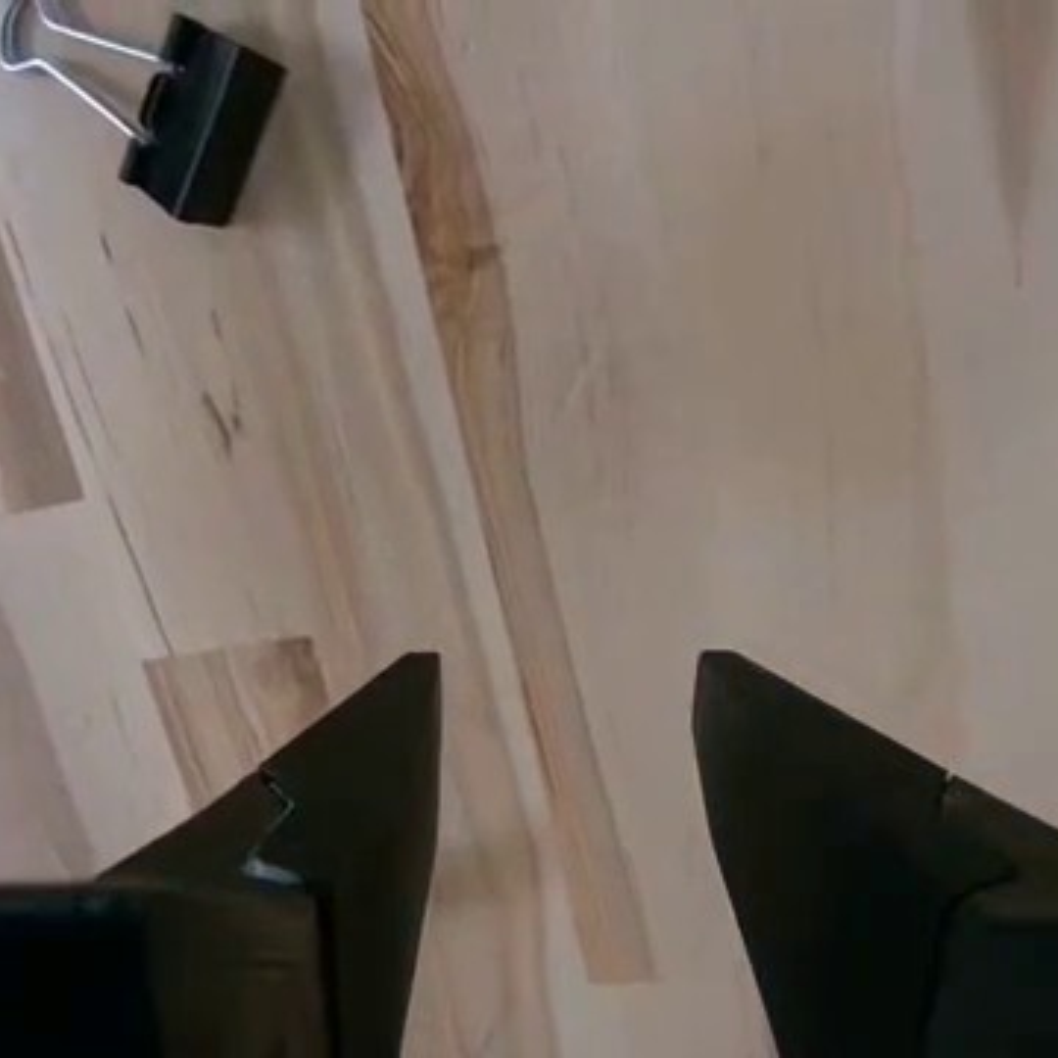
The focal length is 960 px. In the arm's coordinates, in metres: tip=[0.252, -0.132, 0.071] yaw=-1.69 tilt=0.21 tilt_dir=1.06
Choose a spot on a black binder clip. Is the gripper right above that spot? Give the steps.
Black binder clip: pixel (216, 83)
Where the gripper would land: (636, 519)
Offset right in the picture ~ -0.077 m
Offset up in the picture ~ 0.081 m
Picture right, in the arm's axes = (cos(yaw), sin(yaw)) = (cos(-1.69), sin(-1.69)) = (-0.119, -0.993)
Picture up, in the arm's axes = (-sin(yaw), cos(yaw)) = (0.993, -0.119)
Move = offset right * picture right + offset up * picture up = -0.077 * (-0.119, -0.993) + 0.081 * (0.993, -0.119) = (0.090, 0.067) m
New position = tip + move = (0.252, -0.132) + (0.090, 0.067) = (0.342, -0.065) m
Distance to move = sqrt(0.090**2 + 0.067**2) = 0.112 m
Lined up (within 0.02 m)? 0.112 >= 0.02, so no
